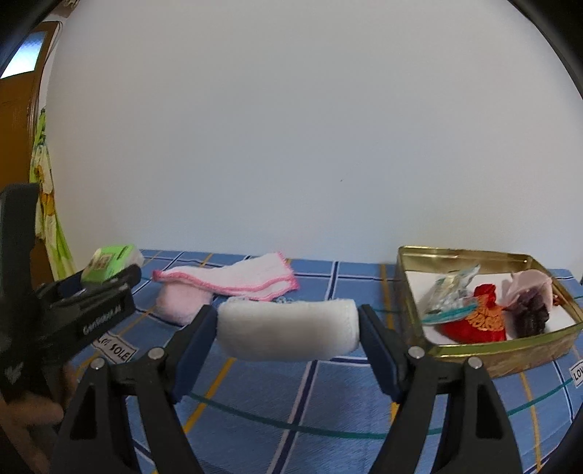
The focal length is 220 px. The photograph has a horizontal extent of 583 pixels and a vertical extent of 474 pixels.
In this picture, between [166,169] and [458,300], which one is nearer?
[458,300]

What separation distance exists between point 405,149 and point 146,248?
0.578 meters

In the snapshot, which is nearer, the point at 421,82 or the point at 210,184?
the point at 421,82

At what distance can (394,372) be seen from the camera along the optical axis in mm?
63

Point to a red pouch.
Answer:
[481,321]

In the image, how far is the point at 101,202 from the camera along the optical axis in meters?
0.483

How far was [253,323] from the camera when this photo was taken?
96 millimetres

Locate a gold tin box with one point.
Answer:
[412,288]

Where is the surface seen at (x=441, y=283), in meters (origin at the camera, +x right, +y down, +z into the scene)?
(0.205, 0.046, 0.239)

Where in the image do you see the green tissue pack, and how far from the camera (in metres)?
[111,263], 0.143 metres

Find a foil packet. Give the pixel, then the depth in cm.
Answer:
(450,292), 22.0 cm

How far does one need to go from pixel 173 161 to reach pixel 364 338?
0.423 meters

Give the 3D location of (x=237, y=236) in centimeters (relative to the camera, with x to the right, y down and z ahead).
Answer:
(-8.4, -2.2, 38.5)

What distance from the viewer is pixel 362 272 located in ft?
1.020

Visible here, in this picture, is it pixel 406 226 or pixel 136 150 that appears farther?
pixel 136 150

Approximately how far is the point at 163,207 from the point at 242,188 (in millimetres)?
198

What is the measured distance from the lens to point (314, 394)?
0.149 m

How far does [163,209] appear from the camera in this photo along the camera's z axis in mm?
414

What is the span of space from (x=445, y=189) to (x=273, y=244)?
11.30 inches

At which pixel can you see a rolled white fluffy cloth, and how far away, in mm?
(288, 328), 94 mm

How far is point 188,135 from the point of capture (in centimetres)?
33.4

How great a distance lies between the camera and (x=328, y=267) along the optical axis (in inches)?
13.10
